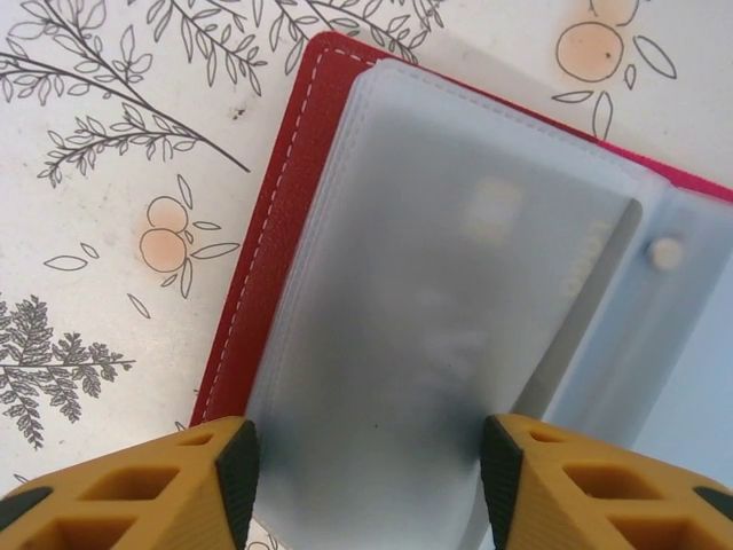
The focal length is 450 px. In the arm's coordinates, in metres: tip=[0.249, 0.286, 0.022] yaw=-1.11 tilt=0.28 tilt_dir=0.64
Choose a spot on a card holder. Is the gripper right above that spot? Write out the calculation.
Card holder: at (281, 229)
Going straight down, the gripper lands at: (370, 438)
Offset right in the image ≈ -0.017 m
Offset up in the image ≈ 0.042 m
Image right, in the arm's axes = (cos(yaw), sin(yaw)) = (cos(-1.11), sin(-1.11)) = (0.445, -0.896)
Image up, in the arm's axes = (-sin(yaw), cos(yaw)) = (0.896, 0.445)
Move = offset right × image right + offset up × image up = -0.017 × (0.445, -0.896) + 0.042 × (0.896, 0.445) = (0.030, 0.034) m
New position = tip + move = (0.249, 0.286) + (0.030, 0.034) = (0.279, 0.320) m
Distance to move = √(0.030² + 0.034²) = 0.045 m
Lined up (within 0.02 m)? 0.045 ≥ 0.02, so no
